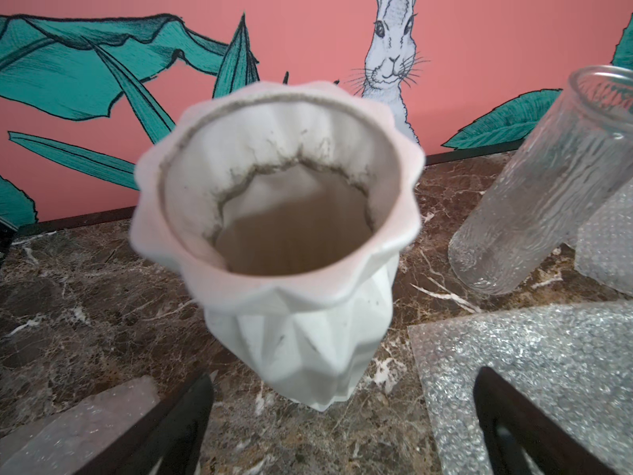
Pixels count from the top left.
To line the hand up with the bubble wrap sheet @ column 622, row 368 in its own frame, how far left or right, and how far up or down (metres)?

Right 0.277 metres, down 0.145 metres

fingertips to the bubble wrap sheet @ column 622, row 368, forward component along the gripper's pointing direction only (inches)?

4.5 inches

